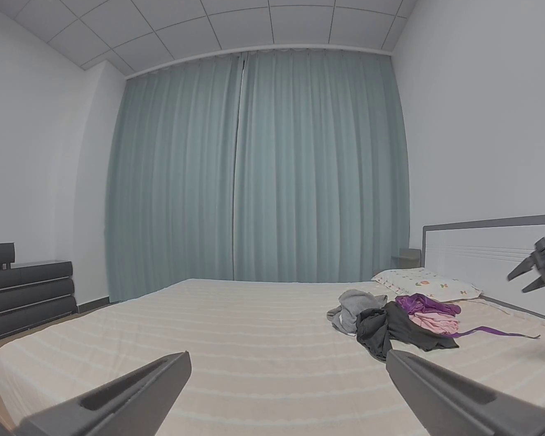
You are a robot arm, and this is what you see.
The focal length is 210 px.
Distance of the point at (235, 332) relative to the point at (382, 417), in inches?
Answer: Around 21.0 inches.
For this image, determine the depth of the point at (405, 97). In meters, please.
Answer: Around 1.832 meters.
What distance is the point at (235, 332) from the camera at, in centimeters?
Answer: Around 66.9 centimeters.
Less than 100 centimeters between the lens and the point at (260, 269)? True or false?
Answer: False.
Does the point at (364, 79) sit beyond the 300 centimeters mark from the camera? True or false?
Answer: False.
